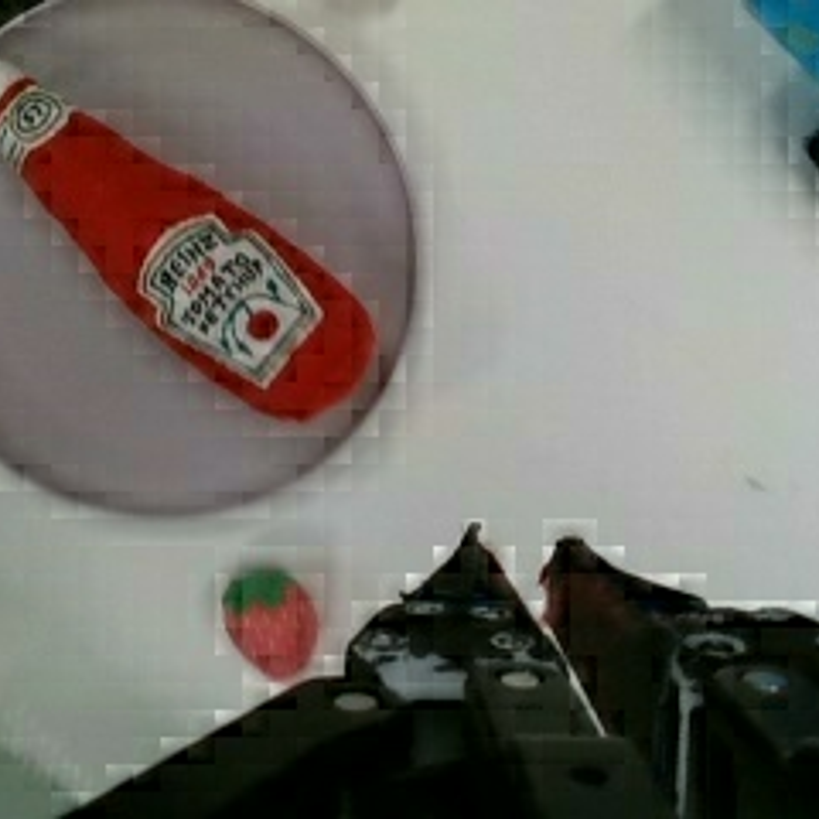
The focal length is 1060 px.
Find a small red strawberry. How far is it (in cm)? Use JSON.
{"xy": [271, 622], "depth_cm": 48.7}
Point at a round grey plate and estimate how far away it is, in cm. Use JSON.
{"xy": [243, 104], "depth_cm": 48.7}
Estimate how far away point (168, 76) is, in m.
0.487
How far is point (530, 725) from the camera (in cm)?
10.4
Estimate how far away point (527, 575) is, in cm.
50.0
